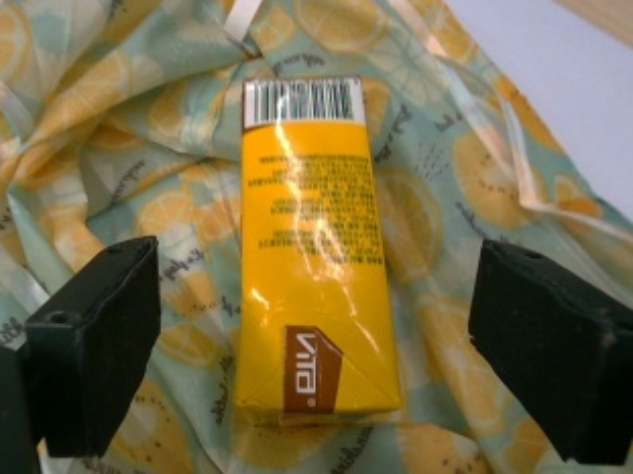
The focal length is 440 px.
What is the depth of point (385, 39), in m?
0.191
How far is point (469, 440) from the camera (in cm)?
14.1
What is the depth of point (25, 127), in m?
0.160
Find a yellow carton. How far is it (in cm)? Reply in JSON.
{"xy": [314, 261], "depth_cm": 11.9}
